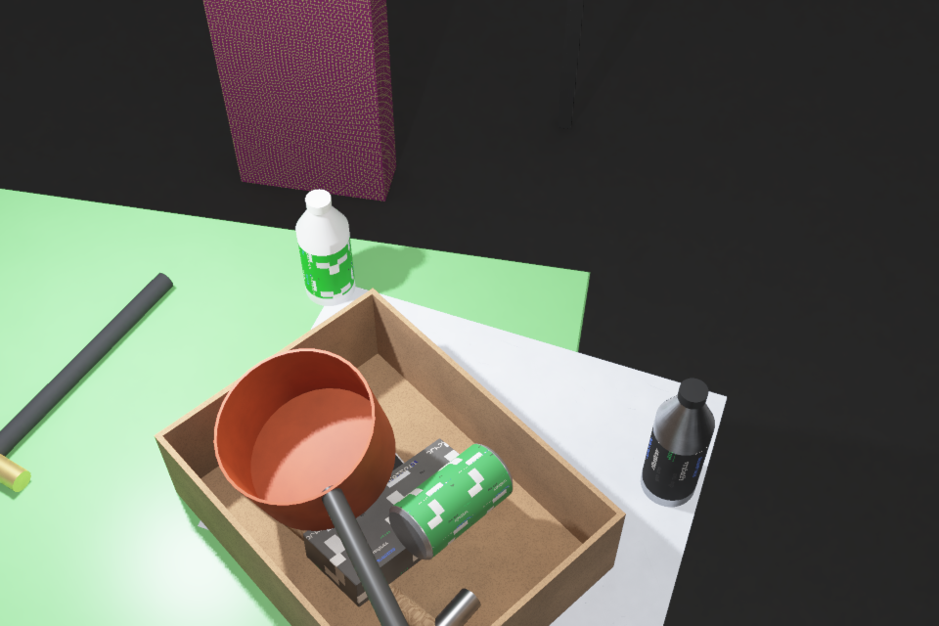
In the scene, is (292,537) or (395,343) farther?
(395,343)

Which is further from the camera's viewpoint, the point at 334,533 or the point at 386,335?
the point at 386,335

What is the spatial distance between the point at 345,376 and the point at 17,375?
0.46 m

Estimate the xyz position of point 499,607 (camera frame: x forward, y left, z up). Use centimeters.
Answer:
(121.6, -3.2, -31.3)

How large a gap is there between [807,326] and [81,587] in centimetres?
179.3

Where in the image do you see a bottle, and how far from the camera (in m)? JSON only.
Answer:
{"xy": [325, 251], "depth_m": 1.390}

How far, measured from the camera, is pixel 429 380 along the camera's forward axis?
134.2 centimetres

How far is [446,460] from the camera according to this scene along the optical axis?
127.3 cm

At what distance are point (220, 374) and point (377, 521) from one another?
1.052 feet

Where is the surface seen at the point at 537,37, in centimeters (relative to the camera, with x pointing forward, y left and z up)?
(318.4, -18.9, 76.6)

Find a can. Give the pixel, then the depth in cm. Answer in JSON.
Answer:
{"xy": [451, 501], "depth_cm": 115.1}

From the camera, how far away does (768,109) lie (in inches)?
118.39

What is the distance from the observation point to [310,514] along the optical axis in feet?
3.77

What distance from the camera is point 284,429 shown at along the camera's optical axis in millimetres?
1259

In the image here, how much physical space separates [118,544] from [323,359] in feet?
1.04

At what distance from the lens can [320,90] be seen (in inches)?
100.09

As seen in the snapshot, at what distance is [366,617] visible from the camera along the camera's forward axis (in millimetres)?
1208

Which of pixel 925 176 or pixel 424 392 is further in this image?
pixel 925 176

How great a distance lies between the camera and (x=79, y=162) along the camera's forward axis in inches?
112.93
